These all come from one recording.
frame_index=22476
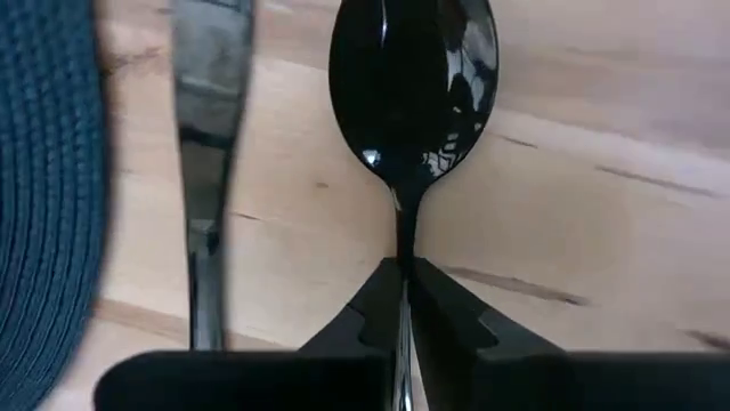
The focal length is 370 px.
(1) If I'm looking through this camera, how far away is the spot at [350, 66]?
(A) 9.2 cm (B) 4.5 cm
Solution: (A) 9.2 cm
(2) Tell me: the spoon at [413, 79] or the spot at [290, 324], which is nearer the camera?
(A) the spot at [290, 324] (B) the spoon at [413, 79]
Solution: (B) the spoon at [413, 79]
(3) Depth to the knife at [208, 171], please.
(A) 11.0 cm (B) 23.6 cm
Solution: (A) 11.0 cm
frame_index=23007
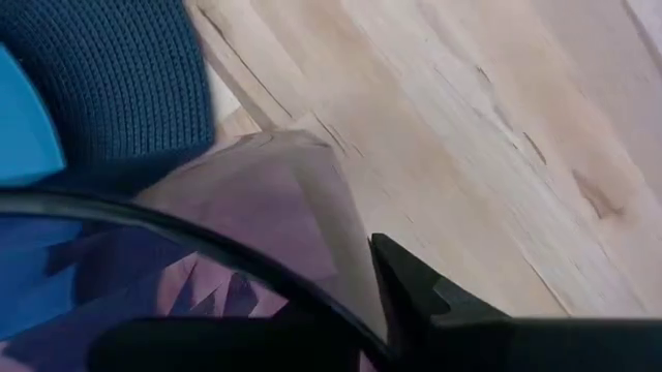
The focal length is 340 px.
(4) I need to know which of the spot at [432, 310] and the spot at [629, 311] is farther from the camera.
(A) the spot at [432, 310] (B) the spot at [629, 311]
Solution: (B) the spot at [629, 311]
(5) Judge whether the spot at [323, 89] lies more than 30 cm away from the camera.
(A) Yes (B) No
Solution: (B) No
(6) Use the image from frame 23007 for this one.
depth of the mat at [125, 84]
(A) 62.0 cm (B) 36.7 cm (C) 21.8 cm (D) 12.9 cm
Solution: (C) 21.8 cm
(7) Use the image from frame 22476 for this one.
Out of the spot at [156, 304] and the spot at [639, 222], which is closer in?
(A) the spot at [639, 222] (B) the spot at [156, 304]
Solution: (A) the spot at [639, 222]
